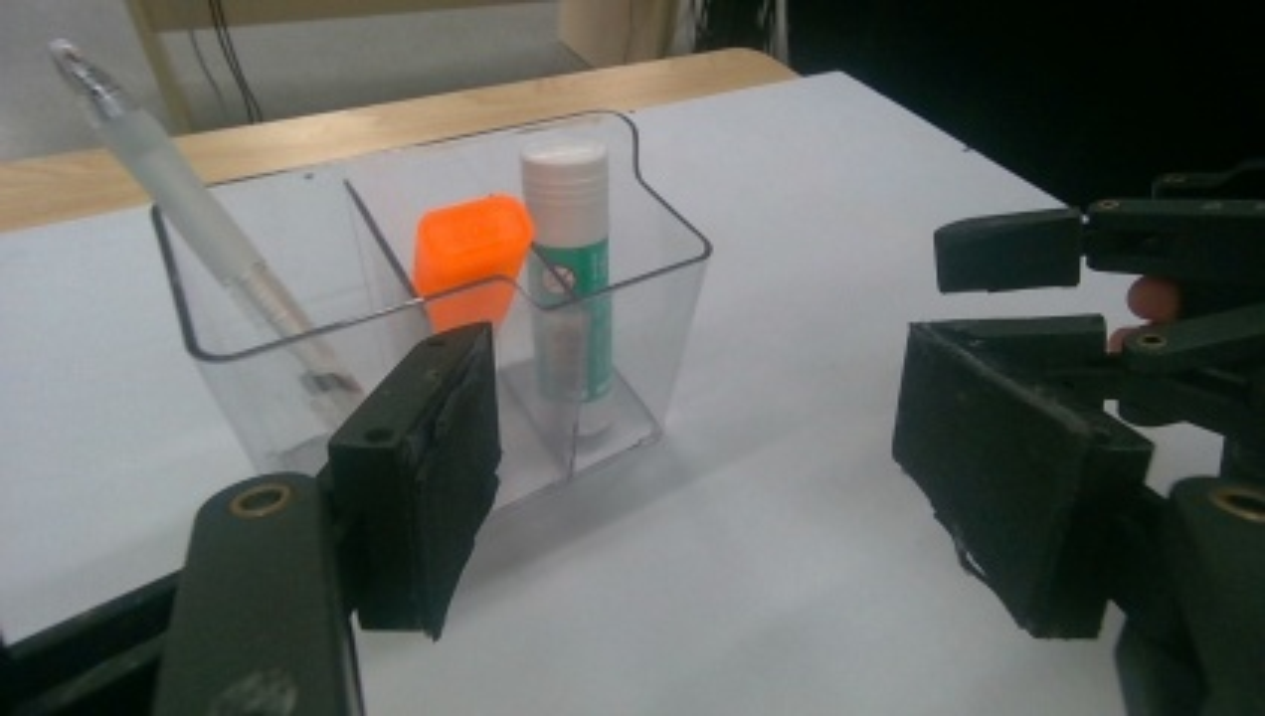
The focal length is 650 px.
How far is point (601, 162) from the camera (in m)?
0.186
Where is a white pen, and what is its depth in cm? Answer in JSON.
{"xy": [138, 141], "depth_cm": 13.7}
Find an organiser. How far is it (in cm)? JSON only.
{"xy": [326, 216], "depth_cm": 17.5}
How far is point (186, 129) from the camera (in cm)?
137.5
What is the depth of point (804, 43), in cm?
133.8
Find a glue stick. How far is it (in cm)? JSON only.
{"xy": [565, 162], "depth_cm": 18.2}
